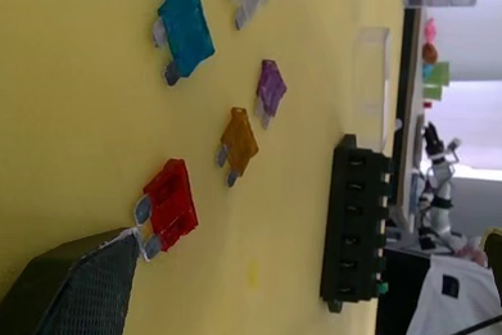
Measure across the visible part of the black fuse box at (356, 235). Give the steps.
Physical size ≈ 9.4 cm
Edges: (350, 302), (366, 148)
Apparent size = √((366 - 350)² + (302 - 148)²) = 155 px
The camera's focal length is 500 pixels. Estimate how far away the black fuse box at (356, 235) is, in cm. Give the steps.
Depth = focal length · physical size / apparent size = 500 · 9.4 / 155 = 30.3 cm
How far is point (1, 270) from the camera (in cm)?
7.4
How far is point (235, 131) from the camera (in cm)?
15.4
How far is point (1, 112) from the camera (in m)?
0.074
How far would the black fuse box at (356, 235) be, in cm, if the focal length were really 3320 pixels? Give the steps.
Depth = focal length · physical size / apparent size = 3320 · 9.4 / 155 = 201.3 cm
